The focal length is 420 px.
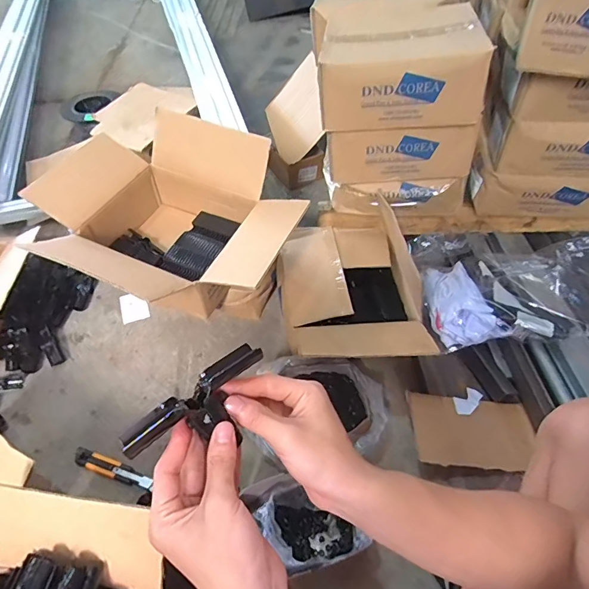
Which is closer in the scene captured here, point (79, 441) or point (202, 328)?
point (79, 441)

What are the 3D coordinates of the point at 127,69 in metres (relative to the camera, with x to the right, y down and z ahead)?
(-0.764, -1.028, 1.901)

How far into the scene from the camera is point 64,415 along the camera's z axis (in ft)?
2.981

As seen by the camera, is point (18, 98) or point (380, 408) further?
point (18, 98)

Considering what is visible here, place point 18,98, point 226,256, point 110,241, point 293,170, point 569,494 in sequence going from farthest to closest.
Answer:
point 18,98 > point 293,170 > point 110,241 > point 226,256 > point 569,494

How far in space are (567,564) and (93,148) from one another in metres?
1.064

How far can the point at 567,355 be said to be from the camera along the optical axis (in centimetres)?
88.2

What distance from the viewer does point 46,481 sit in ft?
2.691

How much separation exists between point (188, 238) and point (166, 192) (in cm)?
14.6

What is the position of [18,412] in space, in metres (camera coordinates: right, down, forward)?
(-0.607, 0.260, 0.914)

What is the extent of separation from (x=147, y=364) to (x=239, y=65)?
160.8 cm

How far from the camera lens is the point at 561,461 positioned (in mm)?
460

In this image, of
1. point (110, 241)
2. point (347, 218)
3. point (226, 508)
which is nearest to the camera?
point (226, 508)

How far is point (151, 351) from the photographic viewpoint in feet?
3.327

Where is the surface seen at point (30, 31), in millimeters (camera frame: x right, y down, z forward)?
(-1220, -1212, 1920)

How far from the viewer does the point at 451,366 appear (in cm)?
92.8

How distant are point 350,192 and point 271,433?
77.4cm

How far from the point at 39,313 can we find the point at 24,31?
1563 mm

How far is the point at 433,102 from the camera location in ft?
2.568

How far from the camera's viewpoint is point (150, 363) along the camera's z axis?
0.994 meters

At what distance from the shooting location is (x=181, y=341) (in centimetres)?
103.2

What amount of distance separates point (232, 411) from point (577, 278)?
2.989 ft

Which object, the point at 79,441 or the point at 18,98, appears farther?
the point at 18,98
